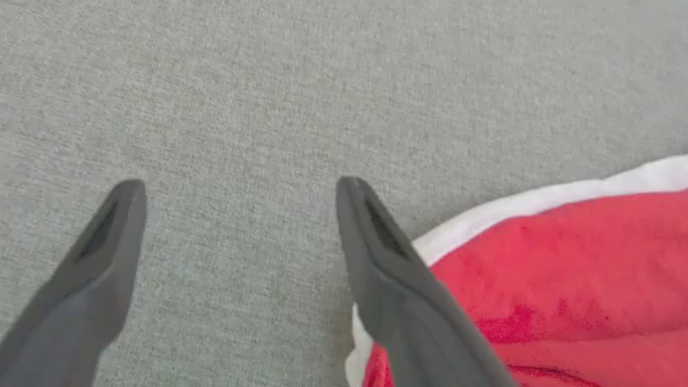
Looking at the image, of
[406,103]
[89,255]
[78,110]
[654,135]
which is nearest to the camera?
[89,255]

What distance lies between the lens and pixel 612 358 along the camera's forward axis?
200 millimetres

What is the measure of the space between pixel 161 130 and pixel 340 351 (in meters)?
0.108

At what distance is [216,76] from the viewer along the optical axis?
0.674 ft

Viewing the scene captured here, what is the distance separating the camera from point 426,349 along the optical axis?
3.00 inches

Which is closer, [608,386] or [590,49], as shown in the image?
[608,386]

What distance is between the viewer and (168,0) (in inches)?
8.33

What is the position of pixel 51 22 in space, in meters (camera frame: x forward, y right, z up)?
(0.188, -0.125, 0.075)

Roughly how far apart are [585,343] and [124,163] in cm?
18.4

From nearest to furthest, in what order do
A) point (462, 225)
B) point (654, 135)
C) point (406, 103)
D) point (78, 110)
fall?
point (78, 110), point (462, 225), point (406, 103), point (654, 135)

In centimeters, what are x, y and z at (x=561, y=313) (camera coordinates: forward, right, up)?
(21.4, 8.1, -4.5)

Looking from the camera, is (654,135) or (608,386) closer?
(608,386)

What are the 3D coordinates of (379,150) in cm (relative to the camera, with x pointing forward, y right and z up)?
(22.0, 1.4, 1.9)

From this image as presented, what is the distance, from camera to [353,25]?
242mm

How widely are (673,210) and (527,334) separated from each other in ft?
0.319

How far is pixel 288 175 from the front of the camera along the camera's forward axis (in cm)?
20.1

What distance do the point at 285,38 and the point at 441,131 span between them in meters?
0.082

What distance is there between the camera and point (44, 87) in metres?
0.177

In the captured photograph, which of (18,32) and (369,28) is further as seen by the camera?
(369,28)

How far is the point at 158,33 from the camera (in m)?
0.203

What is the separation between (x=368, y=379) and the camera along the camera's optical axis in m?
0.176

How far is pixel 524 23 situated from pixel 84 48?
0.228m

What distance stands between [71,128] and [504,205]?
18.0 cm
